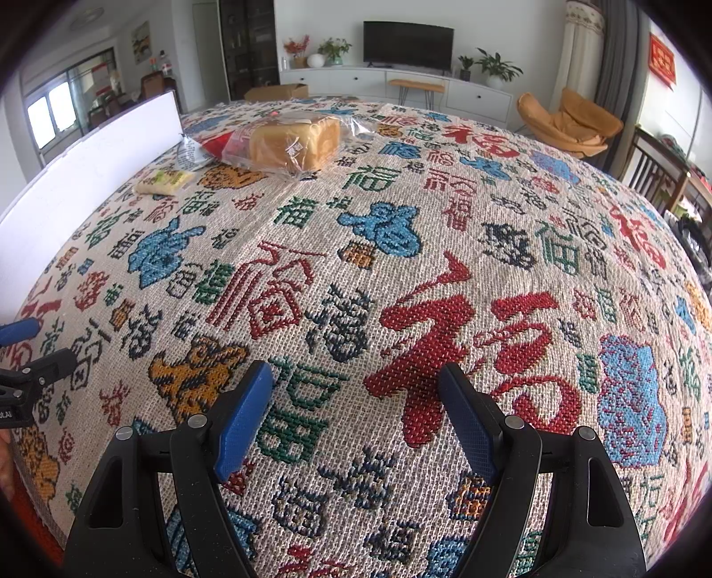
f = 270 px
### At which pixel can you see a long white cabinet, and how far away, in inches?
(362, 83), 83.3 inches

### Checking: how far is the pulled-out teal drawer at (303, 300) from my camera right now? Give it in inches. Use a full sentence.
I can't see the pulled-out teal drawer here.

